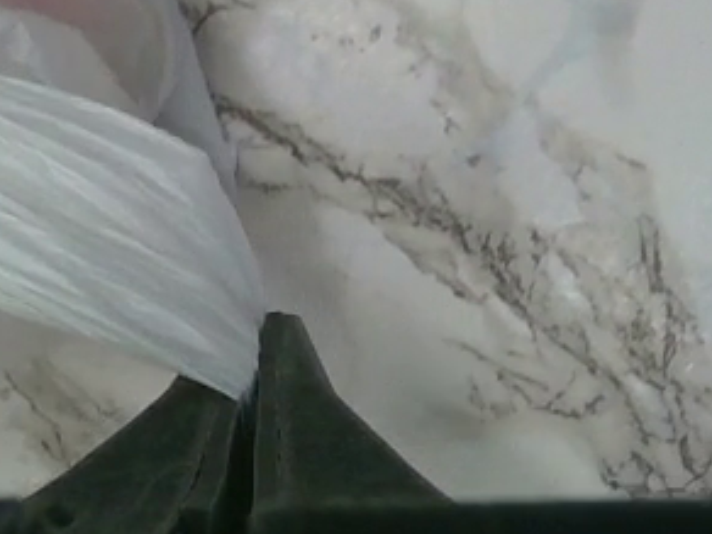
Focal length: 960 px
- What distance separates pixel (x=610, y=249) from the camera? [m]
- Looks like 0.268 metres.
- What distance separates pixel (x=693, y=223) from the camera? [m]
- Looks like 0.265 metres.
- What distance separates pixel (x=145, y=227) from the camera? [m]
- Looks like 0.137 metres.
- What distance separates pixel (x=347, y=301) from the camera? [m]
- Looks like 0.277 metres.
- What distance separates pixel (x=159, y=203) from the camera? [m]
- Looks like 0.137 metres.
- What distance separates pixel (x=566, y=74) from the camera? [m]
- Looks like 0.268 metres.
